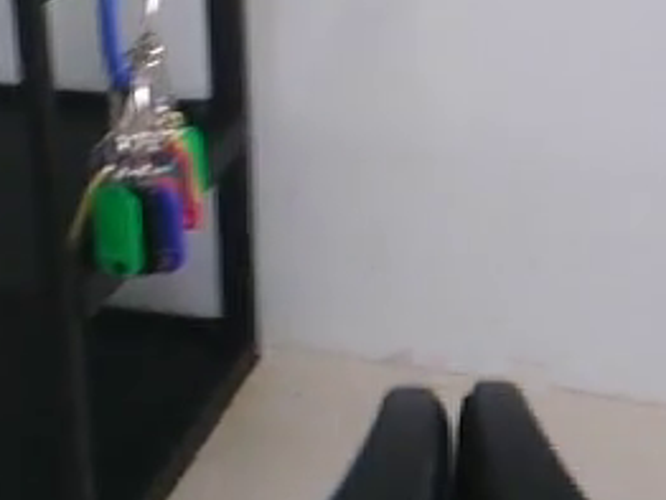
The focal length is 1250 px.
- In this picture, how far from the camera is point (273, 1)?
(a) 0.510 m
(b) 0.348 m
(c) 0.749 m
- c
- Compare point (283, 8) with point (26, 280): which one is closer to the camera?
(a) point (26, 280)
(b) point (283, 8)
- a
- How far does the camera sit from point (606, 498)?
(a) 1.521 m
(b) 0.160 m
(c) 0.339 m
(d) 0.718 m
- d
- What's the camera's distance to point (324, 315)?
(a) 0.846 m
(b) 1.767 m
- a
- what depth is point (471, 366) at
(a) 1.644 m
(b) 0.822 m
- b
